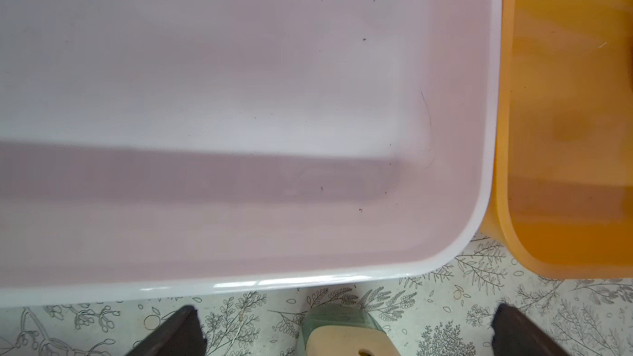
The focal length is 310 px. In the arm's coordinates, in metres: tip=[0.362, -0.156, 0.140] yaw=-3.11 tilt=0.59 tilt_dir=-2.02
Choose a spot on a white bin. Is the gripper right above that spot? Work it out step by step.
White bin: at (208, 48)
Spot straight below the gripper: (314, 255)
Offset right in the picture ≈ -0.059 m
Offset up in the picture ≈ 0.114 m
Picture right, in the arm's axes = (cos(yaw), sin(yaw)) = (cos(-3.11), sin(-3.11)) = (-1.000, -0.032)
Picture up, in the arm's axes = (-sin(yaw), cos(yaw)) = (0.032, -1.000)
Move = offset right · picture right + offset up · picture up = -0.059 · (-1.000, -0.032) + 0.114 · (0.032, -1.000) = (0.063, -0.112) m
New position = tip + move = (0.362, -0.156) + (0.063, -0.112) = (0.425, -0.268) m
Distance to move = √(0.063² + (-0.112)²) = 0.129 m
Lined up (within 0.02 m)? 0.129 ≥ 0.02, so no
